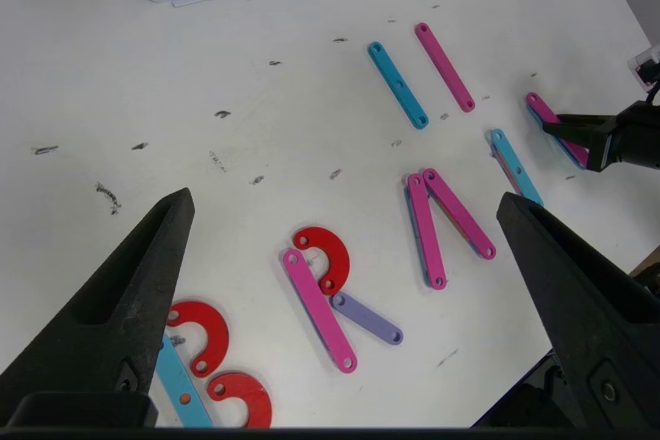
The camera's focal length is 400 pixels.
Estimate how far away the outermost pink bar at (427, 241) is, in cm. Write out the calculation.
True size ≈ 12.9 cm
Edges: (413, 174), (438, 289)
Size in pixels = √((438 − 413)² + (289 − 174)²) = 118 px
Depth = focal length × true size ÷ size in pixels = 400 × 12.9 ÷ 118 = 43.7 cm
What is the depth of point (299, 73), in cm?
44.0
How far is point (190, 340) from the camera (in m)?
0.348
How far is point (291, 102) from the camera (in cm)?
42.9
